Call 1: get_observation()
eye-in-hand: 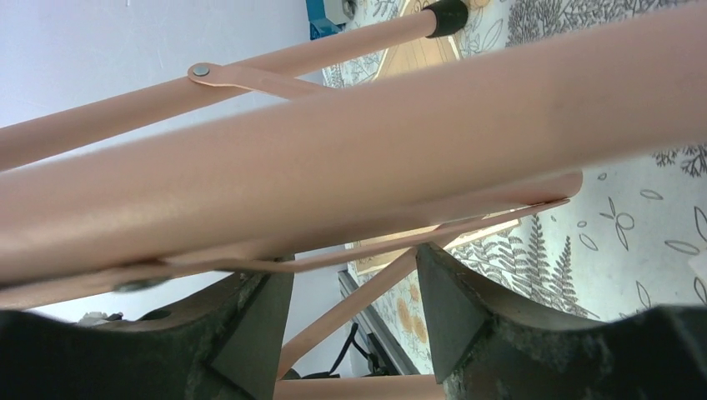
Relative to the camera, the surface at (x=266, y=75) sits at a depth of 0.148 m.
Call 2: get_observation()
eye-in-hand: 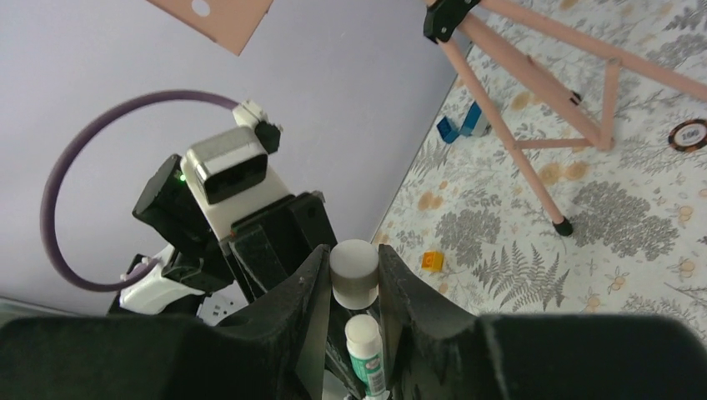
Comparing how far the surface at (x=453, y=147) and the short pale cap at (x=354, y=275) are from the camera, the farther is the surface at (x=453, y=147).
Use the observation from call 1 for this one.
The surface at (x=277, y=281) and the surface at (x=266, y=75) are 0.084 m apart.
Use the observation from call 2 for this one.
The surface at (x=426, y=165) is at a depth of 0.828 m.
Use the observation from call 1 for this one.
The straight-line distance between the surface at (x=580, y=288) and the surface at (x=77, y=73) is 0.706 m.
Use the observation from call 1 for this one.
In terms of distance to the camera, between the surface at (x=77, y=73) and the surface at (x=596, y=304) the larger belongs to the surface at (x=77, y=73).
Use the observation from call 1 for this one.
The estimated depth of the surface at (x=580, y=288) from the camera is 0.166 m.
